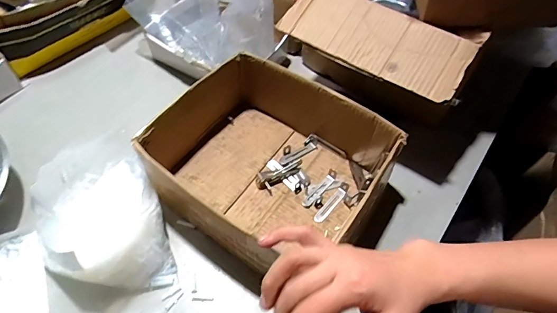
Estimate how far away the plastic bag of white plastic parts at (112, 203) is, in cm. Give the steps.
Edge pixels: (105, 134), (105, 285)
True span ≈ 20.8 cm
Apparent span = 285 - 134 = 151 px
Focal length ≈ 380 px
Depth = focal length × true span / apparent span = 380 × 20.8 / 151 = 52.3 cm
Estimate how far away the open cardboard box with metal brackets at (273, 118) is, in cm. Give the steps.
Edge pixels: (171, 104), (364, 227)
True span ≈ 34.7 cm
Apparent span = √((364 - 171)² + (227 - 104)²) = 229 px
Depth = focal length × true span / apparent span = 380 × 34.7 / 229 = 57.6 cm
